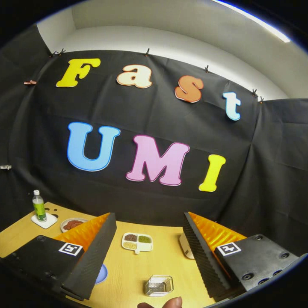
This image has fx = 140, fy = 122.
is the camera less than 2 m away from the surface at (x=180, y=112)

yep

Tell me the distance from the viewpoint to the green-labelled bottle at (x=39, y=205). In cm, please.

49.2 cm

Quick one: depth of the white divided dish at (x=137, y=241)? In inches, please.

22.8 in

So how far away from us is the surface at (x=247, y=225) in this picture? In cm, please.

81.3 cm

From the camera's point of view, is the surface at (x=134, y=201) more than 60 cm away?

yep

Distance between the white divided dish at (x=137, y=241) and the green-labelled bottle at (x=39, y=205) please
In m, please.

0.559 m

